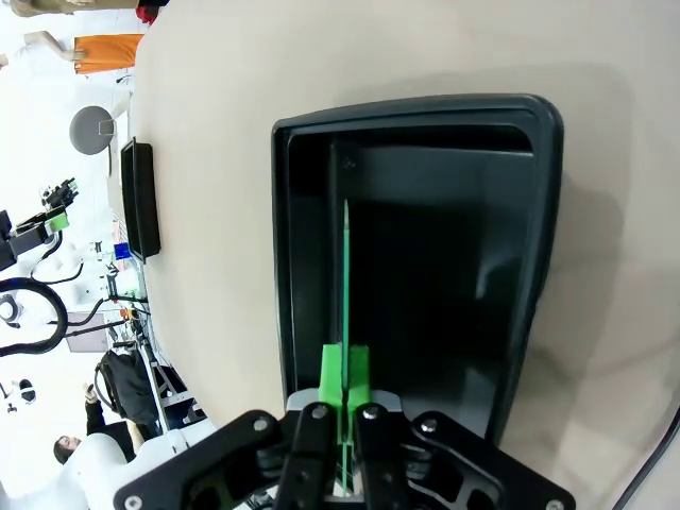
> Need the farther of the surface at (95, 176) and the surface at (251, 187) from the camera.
the surface at (95, 176)
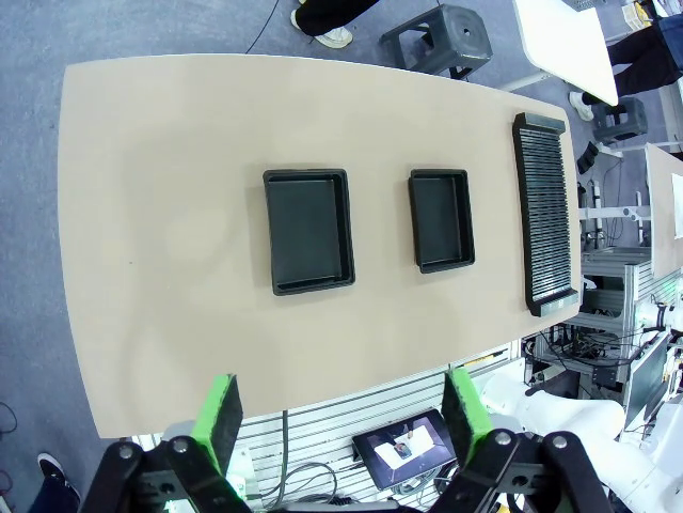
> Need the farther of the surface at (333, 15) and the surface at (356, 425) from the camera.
the surface at (333, 15)
